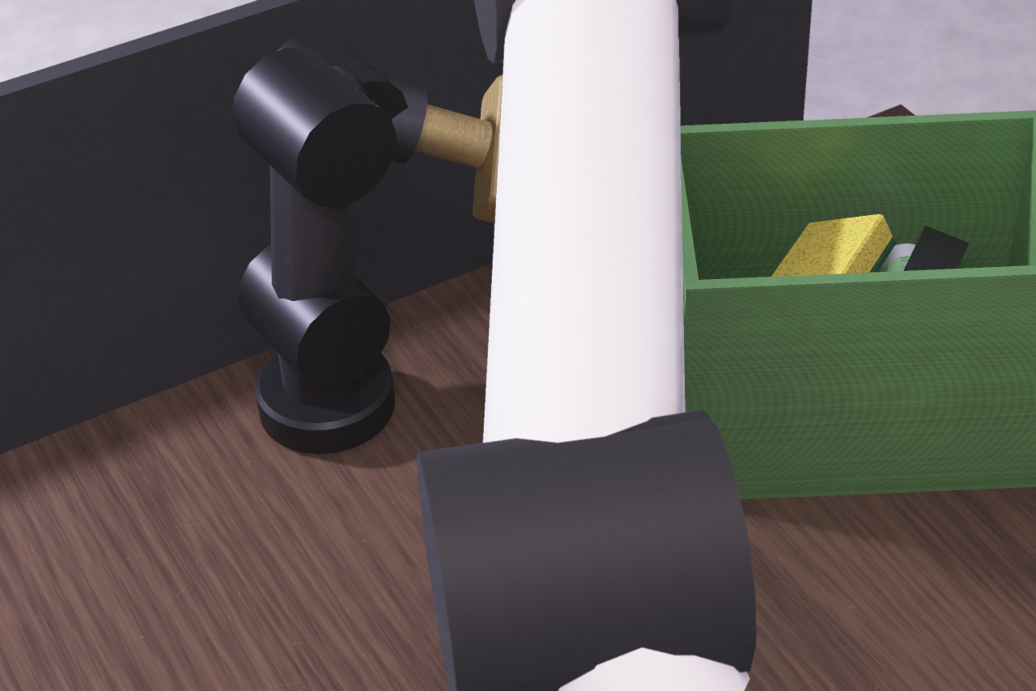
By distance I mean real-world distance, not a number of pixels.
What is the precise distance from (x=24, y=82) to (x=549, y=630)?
3.409ft

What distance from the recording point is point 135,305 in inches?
70.69

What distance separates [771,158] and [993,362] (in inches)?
9.66

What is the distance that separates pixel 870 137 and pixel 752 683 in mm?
445

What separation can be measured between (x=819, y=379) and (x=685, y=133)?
229mm

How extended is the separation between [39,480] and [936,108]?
179.5cm

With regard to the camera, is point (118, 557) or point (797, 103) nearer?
point (118, 557)

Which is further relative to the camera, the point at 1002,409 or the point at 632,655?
the point at 1002,409

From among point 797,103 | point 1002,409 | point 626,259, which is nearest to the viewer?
point 626,259

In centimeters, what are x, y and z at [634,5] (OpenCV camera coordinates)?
(5.4, -15.6, 88.7)

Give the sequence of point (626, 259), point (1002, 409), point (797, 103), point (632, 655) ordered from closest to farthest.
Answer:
point (632, 655) → point (626, 259) → point (1002, 409) → point (797, 103)

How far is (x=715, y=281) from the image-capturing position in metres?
1.39

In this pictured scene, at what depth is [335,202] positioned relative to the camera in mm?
1434

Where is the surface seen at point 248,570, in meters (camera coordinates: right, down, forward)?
(-0.208, 0.173, 1.491)

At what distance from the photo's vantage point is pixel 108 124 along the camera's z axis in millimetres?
1666

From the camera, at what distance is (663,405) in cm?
78.3

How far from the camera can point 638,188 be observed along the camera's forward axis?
830 millimetres

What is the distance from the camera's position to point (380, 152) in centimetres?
143.3

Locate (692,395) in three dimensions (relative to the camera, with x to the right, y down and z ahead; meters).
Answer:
(0.131, 0.037, 1.451)

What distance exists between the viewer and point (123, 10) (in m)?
3.26

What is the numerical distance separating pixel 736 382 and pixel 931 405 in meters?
0.15

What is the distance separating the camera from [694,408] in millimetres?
1460

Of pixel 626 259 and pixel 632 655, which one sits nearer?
pixel 632 655
